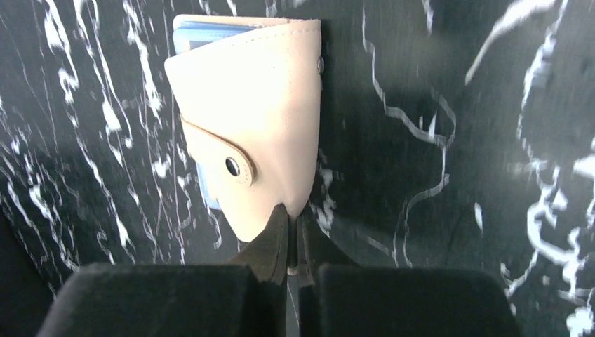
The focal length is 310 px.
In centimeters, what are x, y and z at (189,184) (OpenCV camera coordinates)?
(-7.0, 0.8, 19.5)

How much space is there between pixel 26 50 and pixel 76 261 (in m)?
0.23

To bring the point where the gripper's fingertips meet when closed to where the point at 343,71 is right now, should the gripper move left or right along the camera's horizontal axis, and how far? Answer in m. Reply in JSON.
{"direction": "right", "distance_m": 0.021}

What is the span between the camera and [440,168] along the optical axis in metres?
0.12

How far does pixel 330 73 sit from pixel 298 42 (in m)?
0.02

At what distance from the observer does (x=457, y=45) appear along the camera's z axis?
104 millimetres

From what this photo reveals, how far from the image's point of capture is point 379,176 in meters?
0.14

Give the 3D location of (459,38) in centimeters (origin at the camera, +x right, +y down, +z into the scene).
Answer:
(5.5, -4.6, 10.4)

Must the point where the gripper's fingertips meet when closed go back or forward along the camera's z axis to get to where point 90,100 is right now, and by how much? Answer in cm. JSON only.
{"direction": "forward", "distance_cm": 5.5}

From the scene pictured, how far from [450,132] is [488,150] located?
0.050 feet

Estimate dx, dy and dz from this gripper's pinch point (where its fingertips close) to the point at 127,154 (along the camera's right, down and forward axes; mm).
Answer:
(-118, -31, 62)

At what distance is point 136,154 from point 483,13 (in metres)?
0.21

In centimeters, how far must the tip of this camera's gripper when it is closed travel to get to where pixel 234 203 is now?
3.0

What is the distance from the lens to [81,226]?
0.955 ft

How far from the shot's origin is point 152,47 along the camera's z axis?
16.2 centimetres

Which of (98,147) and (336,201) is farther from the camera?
(98,147)

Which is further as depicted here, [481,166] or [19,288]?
[19,288]

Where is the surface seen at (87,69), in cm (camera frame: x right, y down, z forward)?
(-13.5, -6.5, 19.2)

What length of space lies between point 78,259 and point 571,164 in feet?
1.36

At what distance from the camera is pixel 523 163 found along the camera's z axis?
111 millimetres

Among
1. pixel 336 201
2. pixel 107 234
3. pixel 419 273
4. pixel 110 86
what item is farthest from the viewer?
pixel 107 234

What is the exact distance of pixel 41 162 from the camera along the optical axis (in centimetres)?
27.2

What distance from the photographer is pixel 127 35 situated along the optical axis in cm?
16.6

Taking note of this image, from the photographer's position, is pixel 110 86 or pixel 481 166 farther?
pixel 110 86

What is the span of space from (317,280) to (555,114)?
10.9 cm

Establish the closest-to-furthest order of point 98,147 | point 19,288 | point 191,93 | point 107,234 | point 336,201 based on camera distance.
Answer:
point 191,93
point 336,201
point 98,147
point 107,234
point 19,288

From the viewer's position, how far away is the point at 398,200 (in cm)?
13.8
